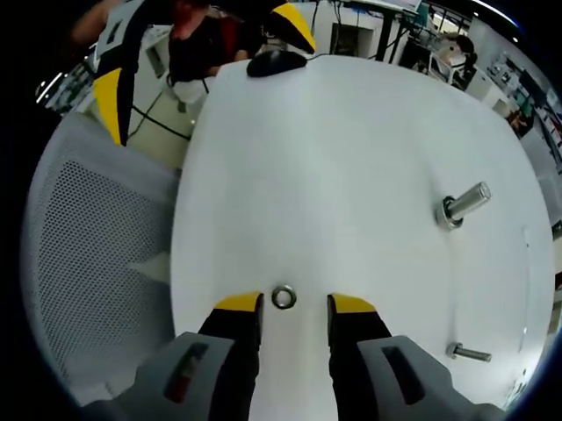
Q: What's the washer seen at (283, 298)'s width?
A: around 0.019 m
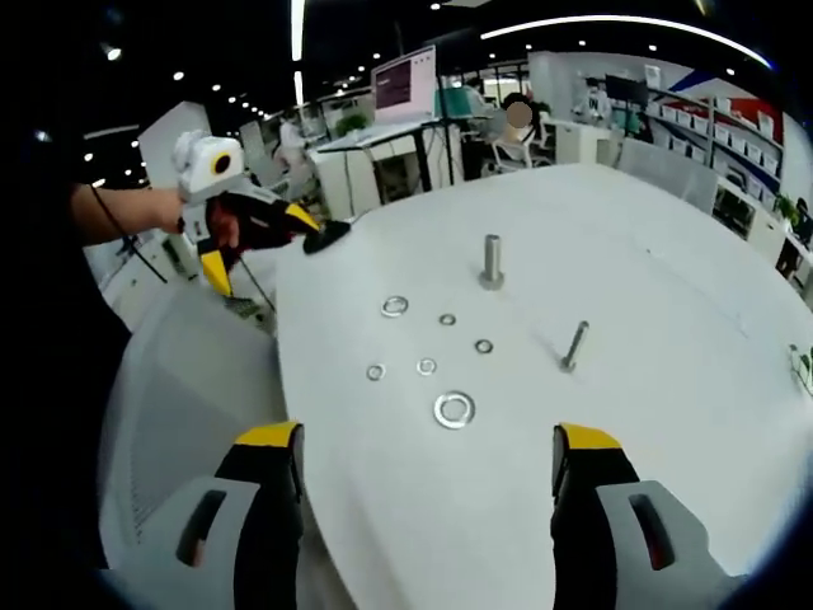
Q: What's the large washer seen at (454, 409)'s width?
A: around 0.035 m
